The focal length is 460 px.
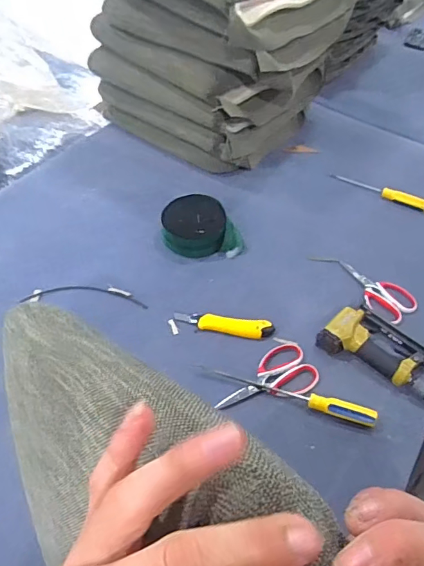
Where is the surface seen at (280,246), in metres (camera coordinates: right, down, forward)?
(0.149, -0.073, 0.974)

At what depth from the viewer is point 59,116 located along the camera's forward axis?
1510 millimetres

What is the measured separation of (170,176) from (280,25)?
410 millimetres

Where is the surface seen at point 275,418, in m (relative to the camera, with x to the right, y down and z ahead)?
(0.106, 0.225, 0.739)

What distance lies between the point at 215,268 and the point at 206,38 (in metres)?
0.448

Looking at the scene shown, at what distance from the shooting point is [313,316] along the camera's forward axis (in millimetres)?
874

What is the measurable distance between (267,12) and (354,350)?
65.2cm

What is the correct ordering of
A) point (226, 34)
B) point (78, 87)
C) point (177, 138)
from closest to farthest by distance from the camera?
point (226, 34)
point (177, 138)
point (78, 87)

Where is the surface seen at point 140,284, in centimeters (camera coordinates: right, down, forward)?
(-13.1, 0.6, 92.3)

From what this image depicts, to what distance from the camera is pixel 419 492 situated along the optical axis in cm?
115.4

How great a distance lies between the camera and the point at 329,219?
1.057m

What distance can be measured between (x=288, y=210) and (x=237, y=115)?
0.745 feet

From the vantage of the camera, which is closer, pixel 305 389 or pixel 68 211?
pixel 305 389

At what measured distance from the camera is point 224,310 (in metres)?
0.889

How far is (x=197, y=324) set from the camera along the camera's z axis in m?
0.856

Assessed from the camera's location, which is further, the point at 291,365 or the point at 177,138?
the point at 177,138

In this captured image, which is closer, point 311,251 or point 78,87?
point 311,251

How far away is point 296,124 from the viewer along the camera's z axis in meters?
1.269

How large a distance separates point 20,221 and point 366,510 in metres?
0.962

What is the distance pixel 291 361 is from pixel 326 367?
0.216 ft

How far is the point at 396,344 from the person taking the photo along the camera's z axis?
0.810 metres

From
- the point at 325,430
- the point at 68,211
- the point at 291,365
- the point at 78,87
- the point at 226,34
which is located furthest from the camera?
the point at 78,87

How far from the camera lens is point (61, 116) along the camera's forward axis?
1.513 meters
